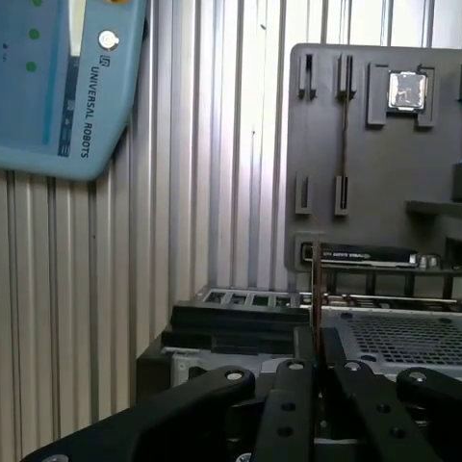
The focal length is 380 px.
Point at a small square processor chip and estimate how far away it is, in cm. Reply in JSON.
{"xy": [408, 91], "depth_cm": 34.5}
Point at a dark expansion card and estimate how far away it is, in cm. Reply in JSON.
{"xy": [365, 256], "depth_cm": 30.0}
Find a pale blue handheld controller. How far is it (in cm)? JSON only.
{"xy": [47, 87], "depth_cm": 33.2}
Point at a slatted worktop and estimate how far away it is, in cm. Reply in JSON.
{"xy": [212, 192], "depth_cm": 37.1}
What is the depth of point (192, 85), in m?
0.36
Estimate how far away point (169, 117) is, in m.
0.36
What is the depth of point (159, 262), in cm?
37.7
